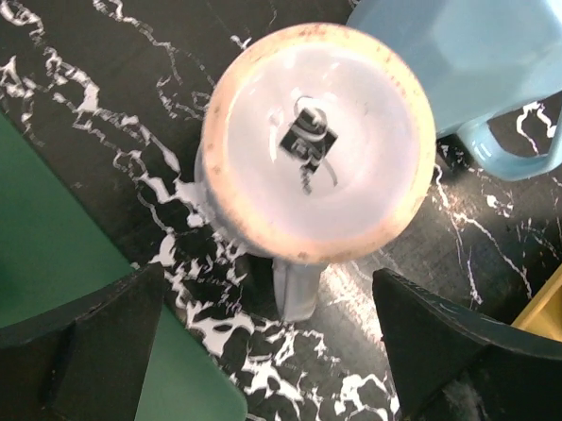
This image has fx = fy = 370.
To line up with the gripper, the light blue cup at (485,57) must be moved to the left in this image.
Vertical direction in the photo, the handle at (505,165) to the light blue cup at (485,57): up.
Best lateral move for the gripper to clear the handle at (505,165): left.
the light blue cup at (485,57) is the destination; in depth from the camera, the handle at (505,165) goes closer
